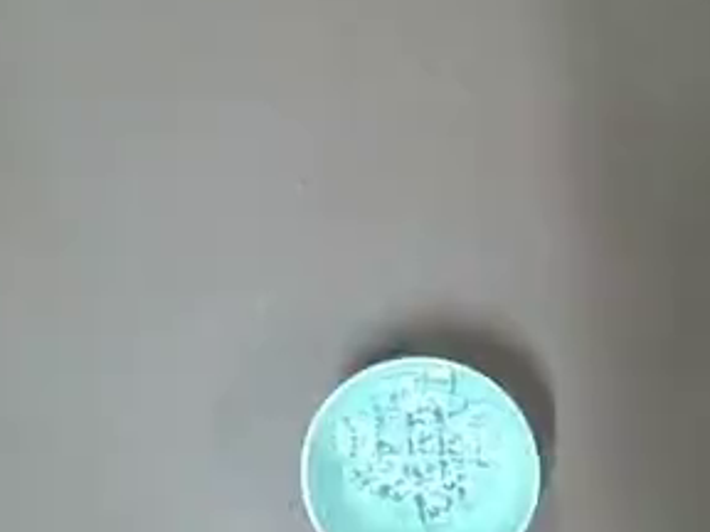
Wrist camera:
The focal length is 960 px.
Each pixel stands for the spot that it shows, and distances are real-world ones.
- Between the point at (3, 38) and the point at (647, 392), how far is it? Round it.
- ~45cm
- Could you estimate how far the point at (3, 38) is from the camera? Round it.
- ~61cm
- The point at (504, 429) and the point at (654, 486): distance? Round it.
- ~11cm
